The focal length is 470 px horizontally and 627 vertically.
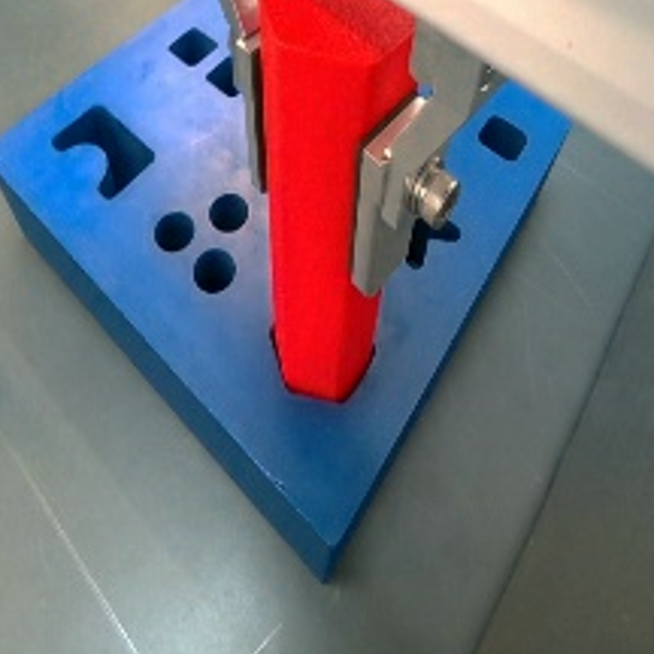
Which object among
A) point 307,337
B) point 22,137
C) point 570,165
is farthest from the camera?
point 570,165

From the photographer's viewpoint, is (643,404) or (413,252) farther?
(413,252)

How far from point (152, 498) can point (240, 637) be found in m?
0.061

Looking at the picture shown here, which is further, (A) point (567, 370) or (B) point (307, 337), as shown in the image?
(A) point (567, 370)

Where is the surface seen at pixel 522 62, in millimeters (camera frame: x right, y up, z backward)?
(30, 30, -72)

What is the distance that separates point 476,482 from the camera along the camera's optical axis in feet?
0.756

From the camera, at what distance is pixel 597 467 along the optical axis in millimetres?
215

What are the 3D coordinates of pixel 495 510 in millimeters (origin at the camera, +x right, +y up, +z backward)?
(78, -64, -226)

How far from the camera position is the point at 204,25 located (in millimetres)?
282

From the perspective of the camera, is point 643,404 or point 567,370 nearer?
point 643,404

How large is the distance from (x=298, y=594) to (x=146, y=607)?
6.4 cm

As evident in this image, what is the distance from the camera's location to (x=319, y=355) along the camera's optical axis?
17.2cm

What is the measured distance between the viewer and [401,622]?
20.4 cm

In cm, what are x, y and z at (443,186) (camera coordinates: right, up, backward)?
(2.7, 2.5, -11.2)

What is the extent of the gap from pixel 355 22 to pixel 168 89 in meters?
0.180

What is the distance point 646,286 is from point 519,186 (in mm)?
91

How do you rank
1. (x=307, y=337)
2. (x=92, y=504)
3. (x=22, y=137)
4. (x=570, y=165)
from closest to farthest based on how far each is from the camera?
(x=307, y=337) → (x=92, y=504) → (x=22, y=137) → (x=570, y=165)

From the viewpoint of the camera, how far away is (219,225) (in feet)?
0.769

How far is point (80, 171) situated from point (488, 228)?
20.3cm

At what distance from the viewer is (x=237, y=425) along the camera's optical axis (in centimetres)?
18.0

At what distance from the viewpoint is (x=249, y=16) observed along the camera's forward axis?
0.415ft

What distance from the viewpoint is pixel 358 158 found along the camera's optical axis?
0.120 meters

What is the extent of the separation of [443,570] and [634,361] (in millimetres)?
125
